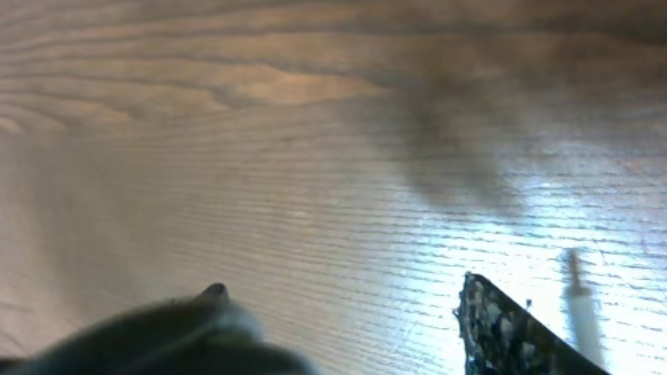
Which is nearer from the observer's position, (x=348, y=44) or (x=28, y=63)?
(x=348, y=44)

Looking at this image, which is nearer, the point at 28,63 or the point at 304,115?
the point at 304,115

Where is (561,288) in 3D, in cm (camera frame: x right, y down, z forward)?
(7.9, 3.5, 15.1)

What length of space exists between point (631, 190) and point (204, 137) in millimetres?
195

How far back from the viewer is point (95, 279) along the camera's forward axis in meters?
0.351

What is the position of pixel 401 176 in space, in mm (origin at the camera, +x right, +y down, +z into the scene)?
(27, -5, 176)

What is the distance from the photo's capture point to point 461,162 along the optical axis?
160 millimetres

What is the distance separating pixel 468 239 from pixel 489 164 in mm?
30

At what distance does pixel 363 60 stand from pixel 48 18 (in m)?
0.258

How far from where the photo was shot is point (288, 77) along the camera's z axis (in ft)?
0.641

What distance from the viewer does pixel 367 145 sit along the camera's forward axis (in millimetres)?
181

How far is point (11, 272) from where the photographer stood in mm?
457

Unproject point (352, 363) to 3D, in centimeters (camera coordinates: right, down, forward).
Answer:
(1.0, 8.6, 21.5)

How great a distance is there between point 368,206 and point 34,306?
0.420 meters

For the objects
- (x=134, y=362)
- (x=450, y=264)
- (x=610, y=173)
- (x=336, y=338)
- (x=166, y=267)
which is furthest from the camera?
(x=166, y=267)

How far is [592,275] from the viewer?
0.144m

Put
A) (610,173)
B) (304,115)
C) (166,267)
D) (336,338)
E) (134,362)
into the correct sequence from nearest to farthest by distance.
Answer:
(134,362) → (610,173) → (304,115) → (336,338) → (166,267)

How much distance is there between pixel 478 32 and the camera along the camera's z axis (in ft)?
0.477

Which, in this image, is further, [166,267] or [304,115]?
[166,267]

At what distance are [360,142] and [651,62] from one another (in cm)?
10.2

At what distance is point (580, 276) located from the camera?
0.147m

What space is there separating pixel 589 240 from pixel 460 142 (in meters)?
0.053

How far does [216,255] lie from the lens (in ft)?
0.836
